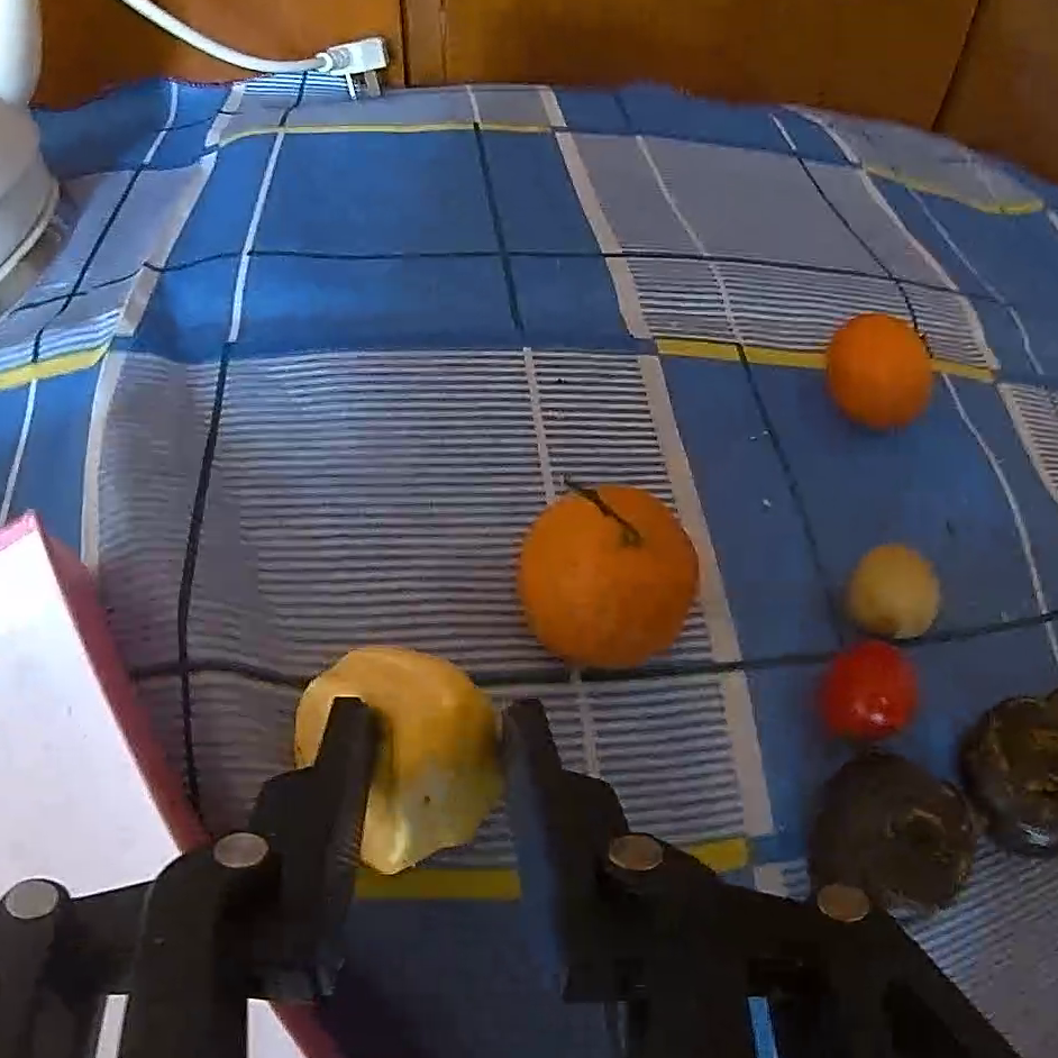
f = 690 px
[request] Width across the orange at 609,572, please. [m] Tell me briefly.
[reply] Measured across, the orange at 609,572 comes to 0.040 metres.
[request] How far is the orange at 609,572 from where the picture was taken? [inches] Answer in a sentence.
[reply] The range from the camera to the orange at 609,572 is 5.5 inches.
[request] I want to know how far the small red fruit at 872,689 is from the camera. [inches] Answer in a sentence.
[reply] Along the camera's viewing axis, the small red fruit at 872,689 is 5.4 inches out.
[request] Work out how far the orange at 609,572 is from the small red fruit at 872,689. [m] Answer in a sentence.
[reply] Measured point to point, the orange at 609,572 and the small red fruit at 872,689 are 0.073 metres apart.
